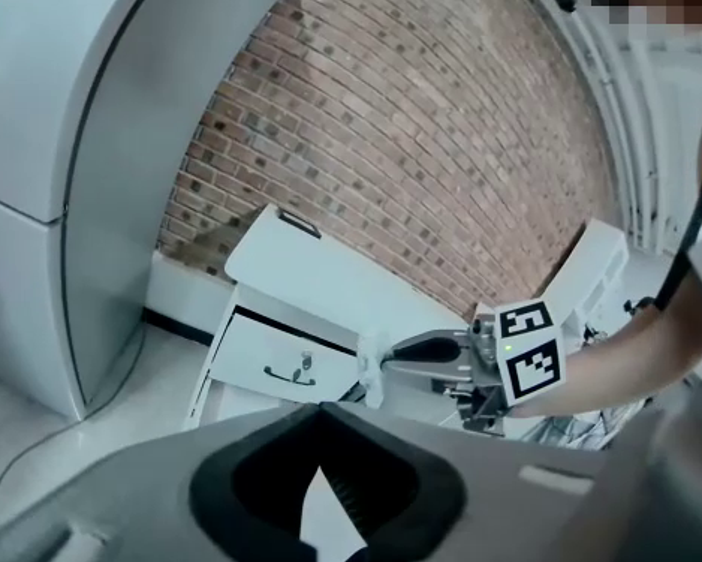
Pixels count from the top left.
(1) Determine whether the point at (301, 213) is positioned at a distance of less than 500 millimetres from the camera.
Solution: No.
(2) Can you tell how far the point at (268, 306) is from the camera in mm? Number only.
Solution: 367
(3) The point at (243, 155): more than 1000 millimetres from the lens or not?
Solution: No.
